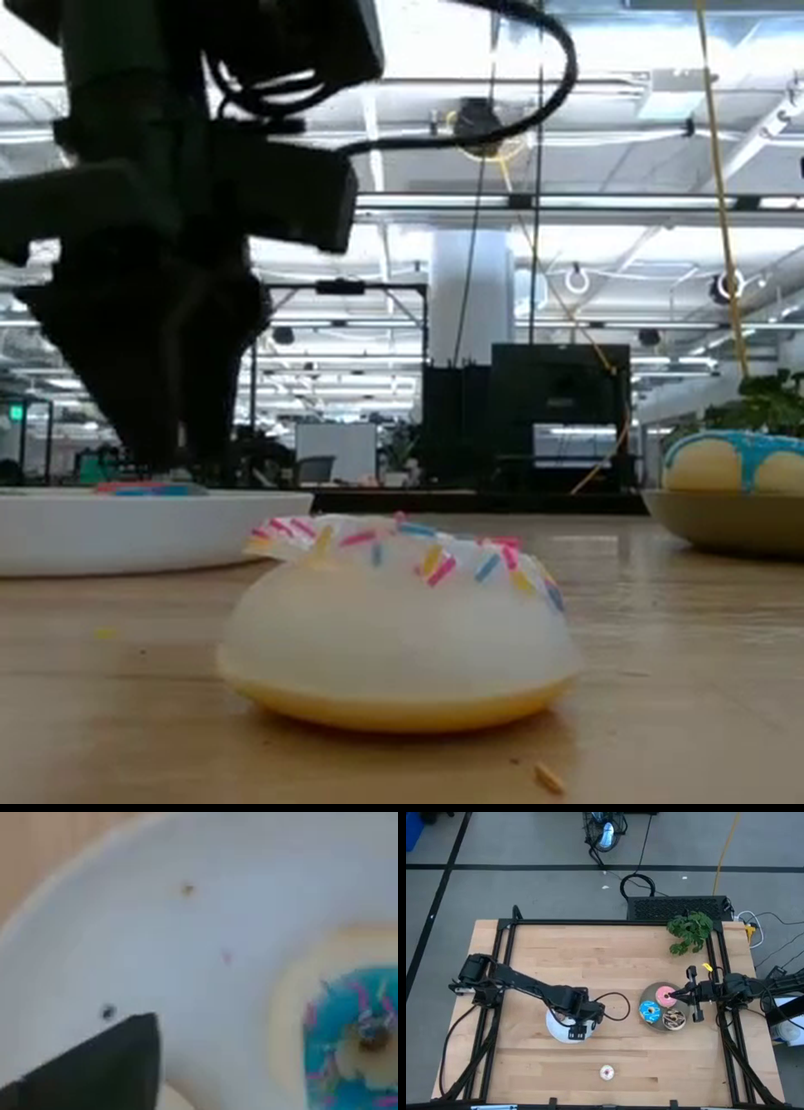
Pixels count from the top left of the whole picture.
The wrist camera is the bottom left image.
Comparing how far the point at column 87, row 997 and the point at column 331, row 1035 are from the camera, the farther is the point at column 87, row 997.
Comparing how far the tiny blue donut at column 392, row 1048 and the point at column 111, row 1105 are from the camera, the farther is the tiny blue donut at column 392, row 1048.
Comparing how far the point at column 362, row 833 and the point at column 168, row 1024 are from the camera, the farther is the point at column 168, row 1024.
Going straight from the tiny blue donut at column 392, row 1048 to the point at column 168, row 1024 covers 6 cm.
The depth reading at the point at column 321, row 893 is 13 cm.
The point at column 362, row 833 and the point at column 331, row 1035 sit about 4 cm from each other.
